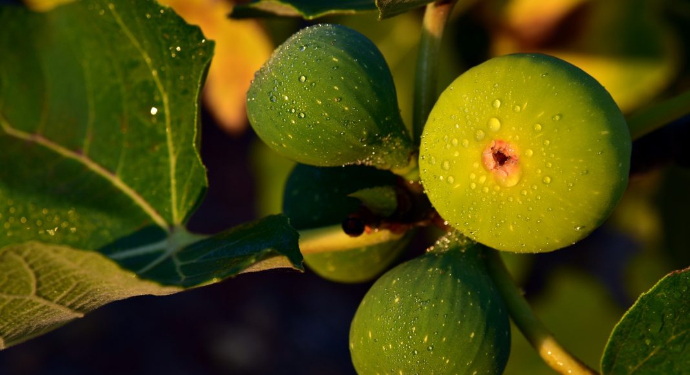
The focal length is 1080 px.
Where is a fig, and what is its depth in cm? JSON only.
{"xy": [525, 153], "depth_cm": 21.7}
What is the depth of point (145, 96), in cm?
28.8
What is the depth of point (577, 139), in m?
0.214
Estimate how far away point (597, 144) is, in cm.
21.5
